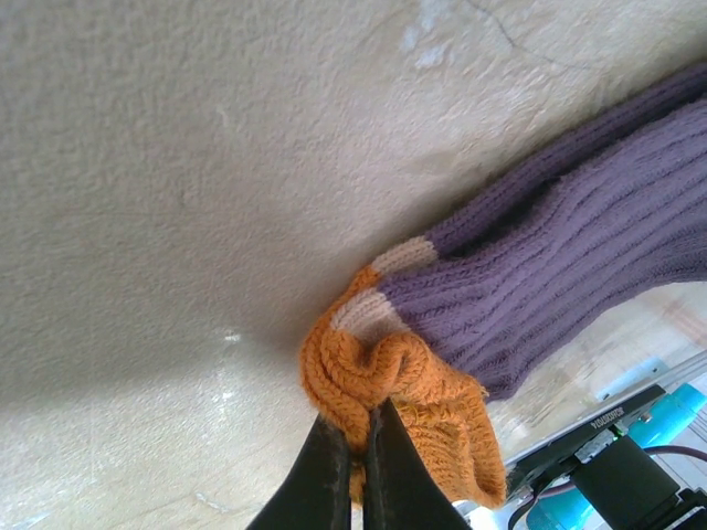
**Question:** How far off is the surface at (324,287) from whoever took this picture?
A) 0.085 m
B) 0.140 m
C) 0.051 m
D) 0.031 m
**Answer:** A

**Question:** From where the camera is, is the surface at (588,85) the more distant one compared to the surface at (109,275)?
A) No
B) Yes
**Answer:** B

**Question:** What's the camera-distance offset of the surface at (629,233) beyond the surface at (281,350)?
A) 0.013 m
B) 0.028 m
**Answer:** B

**Question:** Could you estimate how far the surface at (465,95) is from the camera?
A) 0.071 m
B) 0.019 m
C) 0.037 m
**Answer:** A

